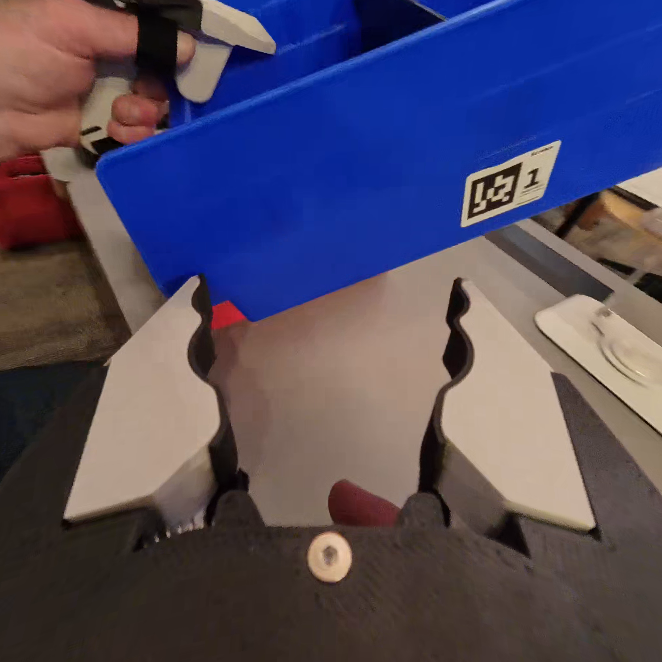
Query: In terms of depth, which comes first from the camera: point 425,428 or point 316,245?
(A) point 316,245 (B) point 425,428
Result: A
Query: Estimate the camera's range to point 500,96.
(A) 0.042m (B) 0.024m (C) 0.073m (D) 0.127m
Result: D
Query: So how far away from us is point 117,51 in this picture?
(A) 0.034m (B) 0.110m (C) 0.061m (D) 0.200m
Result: D
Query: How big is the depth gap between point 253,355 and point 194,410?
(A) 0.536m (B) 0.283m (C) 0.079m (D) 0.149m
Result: B
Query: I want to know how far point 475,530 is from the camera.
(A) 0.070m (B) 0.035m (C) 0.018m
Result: A
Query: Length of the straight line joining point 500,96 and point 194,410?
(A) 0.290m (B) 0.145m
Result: B
